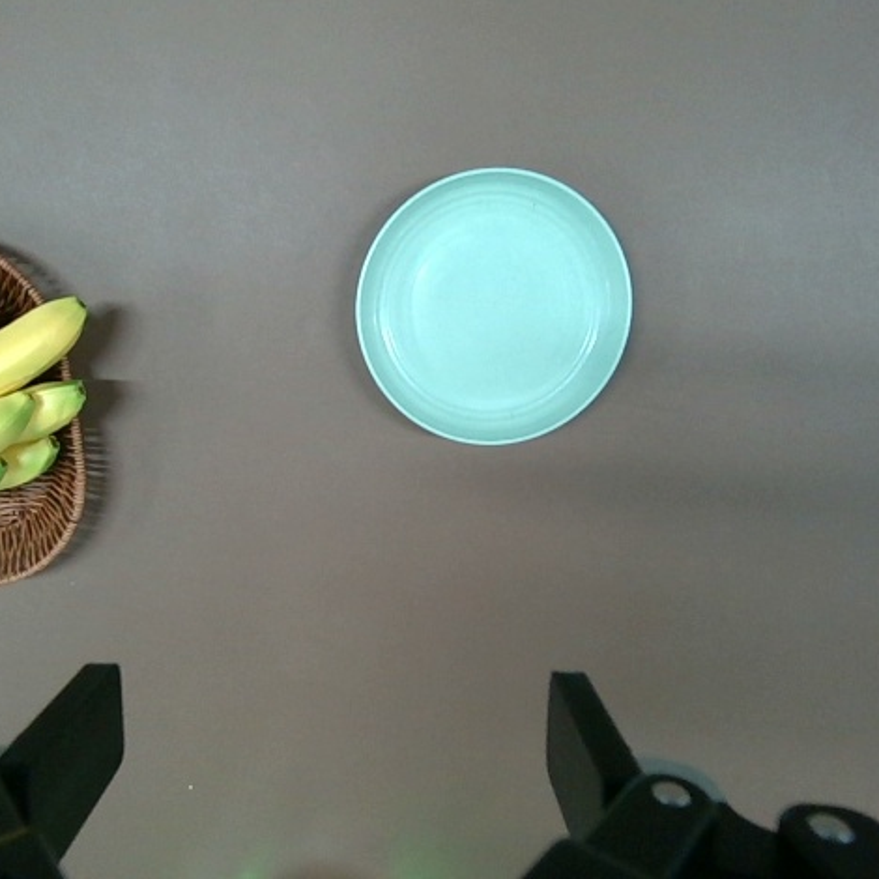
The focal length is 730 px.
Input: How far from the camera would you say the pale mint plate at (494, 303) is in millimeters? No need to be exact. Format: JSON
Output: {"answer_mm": 544}
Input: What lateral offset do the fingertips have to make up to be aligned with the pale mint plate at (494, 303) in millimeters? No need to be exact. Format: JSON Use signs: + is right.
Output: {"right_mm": 94}
